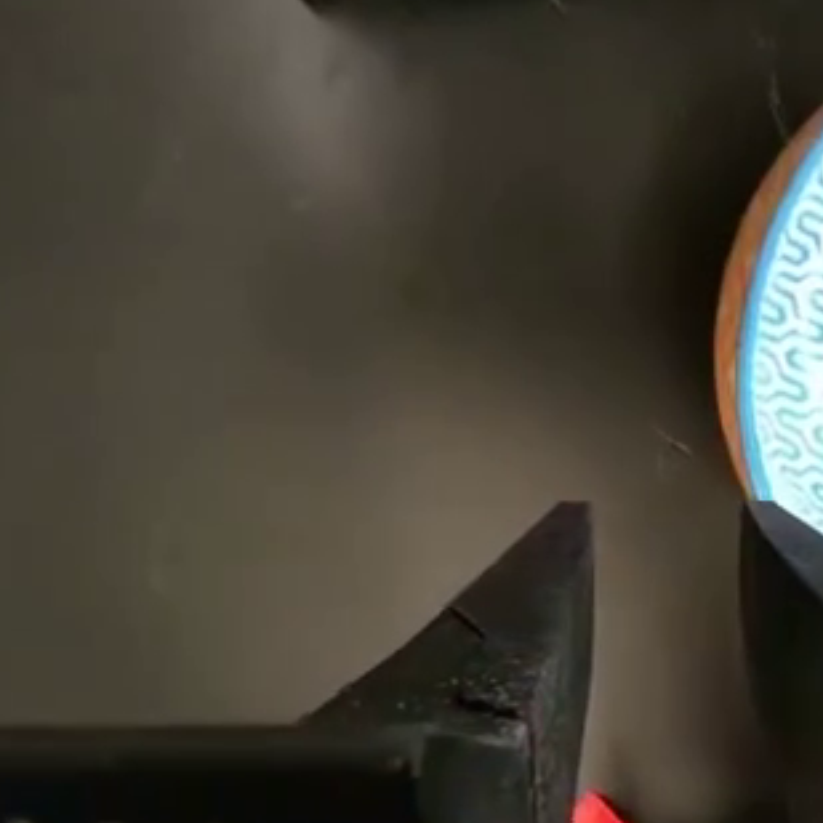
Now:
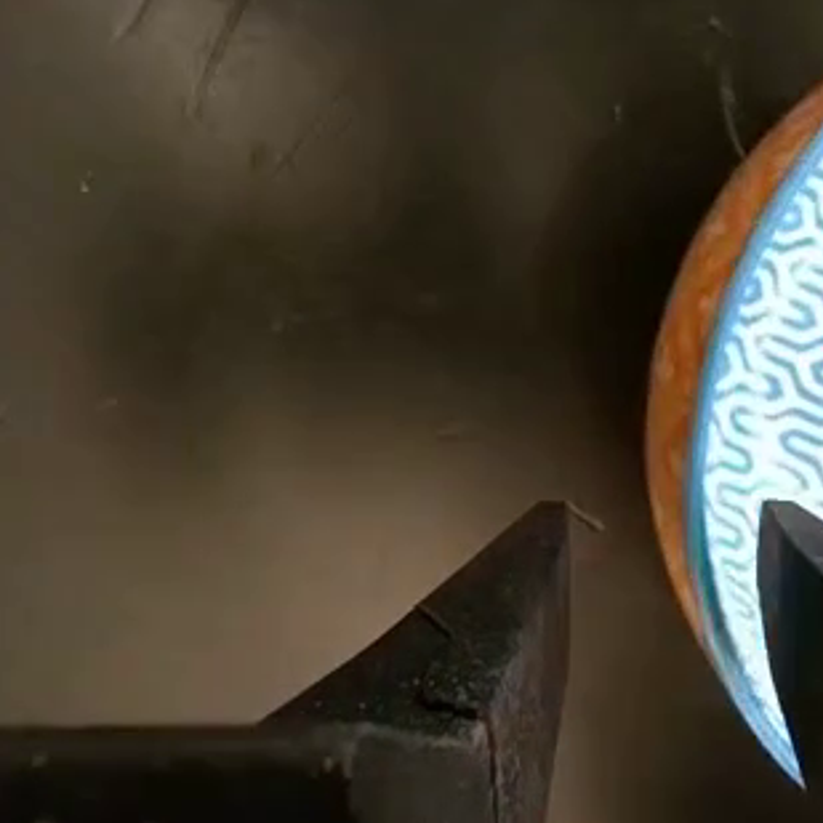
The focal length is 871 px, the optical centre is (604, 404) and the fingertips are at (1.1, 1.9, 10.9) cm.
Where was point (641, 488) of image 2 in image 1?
[714, 411]
